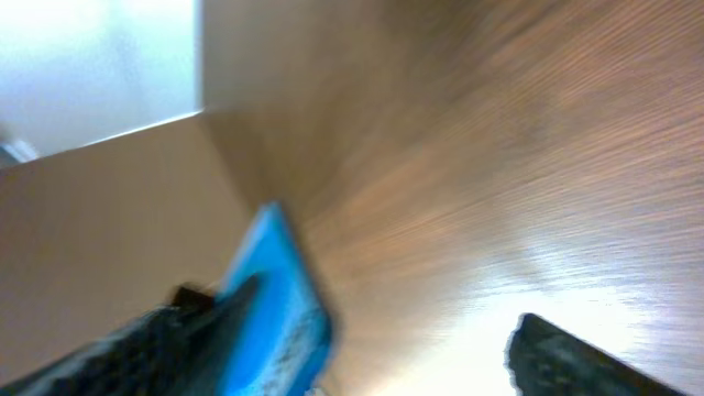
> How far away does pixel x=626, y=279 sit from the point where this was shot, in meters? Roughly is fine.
about 0.19 meters
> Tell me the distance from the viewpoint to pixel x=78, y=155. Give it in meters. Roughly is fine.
about 0.81 meters
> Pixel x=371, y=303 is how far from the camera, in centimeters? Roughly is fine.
about 47 centimeters
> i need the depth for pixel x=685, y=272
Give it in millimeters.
about 164 millimeters
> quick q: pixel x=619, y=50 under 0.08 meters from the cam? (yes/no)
no
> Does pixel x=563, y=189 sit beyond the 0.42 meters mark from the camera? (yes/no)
no
